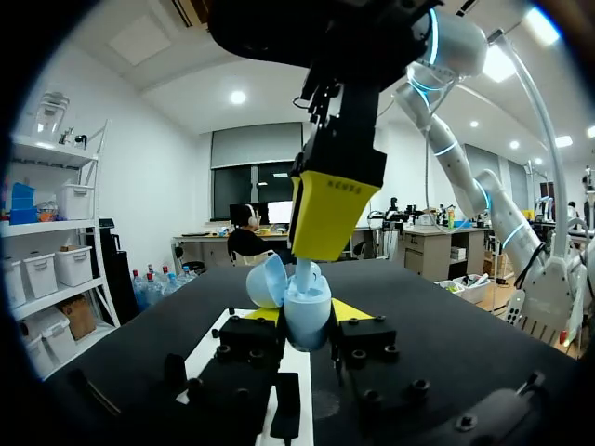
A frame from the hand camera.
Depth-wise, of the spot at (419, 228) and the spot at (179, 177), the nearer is the spot at (419, 228).
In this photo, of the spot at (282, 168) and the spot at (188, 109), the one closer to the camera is the spot at (188, 109).
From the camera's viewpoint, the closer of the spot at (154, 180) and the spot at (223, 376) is the spot at (223, 376).
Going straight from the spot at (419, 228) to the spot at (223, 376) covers 6.8ft.
